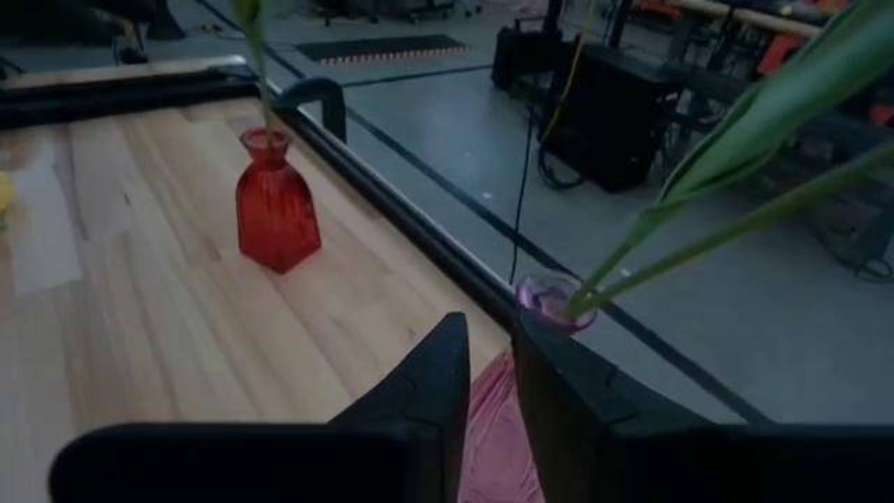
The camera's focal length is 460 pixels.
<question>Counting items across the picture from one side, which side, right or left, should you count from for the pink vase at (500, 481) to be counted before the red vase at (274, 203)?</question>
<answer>right</answer>
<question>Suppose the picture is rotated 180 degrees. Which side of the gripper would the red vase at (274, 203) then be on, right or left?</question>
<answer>right</answer>
